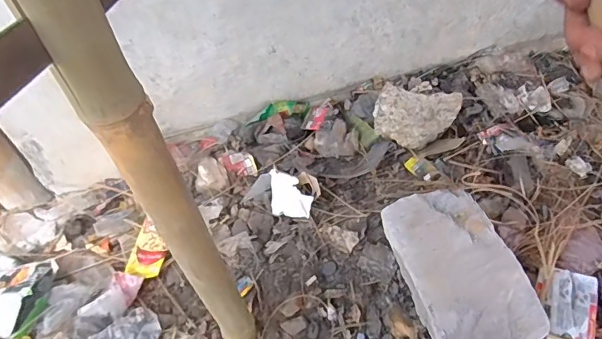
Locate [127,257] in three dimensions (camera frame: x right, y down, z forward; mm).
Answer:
(-359, 188, 1112)

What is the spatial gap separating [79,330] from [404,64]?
0.958m

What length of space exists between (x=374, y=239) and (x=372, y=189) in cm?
16.1

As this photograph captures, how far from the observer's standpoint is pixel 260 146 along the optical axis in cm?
124.9

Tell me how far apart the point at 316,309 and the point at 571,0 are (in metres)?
0.798

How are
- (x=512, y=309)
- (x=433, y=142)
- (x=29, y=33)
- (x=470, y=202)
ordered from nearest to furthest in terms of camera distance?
1. (x=29, y=33)
2. (x=512, y=309)
3. (x=470, y=202)
4. (x=433, y=142)

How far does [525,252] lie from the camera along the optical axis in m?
0.909

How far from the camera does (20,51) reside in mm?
382

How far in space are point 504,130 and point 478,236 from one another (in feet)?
1.313

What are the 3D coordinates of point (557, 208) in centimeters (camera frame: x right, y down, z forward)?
(58.2, 9.0, 96.2)

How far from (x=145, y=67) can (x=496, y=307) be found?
3.023ft

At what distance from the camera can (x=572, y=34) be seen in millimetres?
223

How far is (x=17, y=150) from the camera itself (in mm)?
1161

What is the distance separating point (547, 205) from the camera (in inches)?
37.78

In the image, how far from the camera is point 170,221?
59.8 cm

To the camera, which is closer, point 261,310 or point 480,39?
point 261,310

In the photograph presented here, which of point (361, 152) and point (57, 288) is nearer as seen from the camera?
point (57, 288)

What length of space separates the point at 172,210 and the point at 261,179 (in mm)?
602

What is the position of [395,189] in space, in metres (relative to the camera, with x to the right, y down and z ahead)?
(0.232, 0.049, 1.100)

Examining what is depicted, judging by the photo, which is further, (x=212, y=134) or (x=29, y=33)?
(x=212, y=134)

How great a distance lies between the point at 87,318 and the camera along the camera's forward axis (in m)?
0.950

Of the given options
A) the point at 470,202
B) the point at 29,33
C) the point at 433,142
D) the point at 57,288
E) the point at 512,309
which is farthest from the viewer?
the point at 433,142

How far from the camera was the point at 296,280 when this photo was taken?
38.49 inches
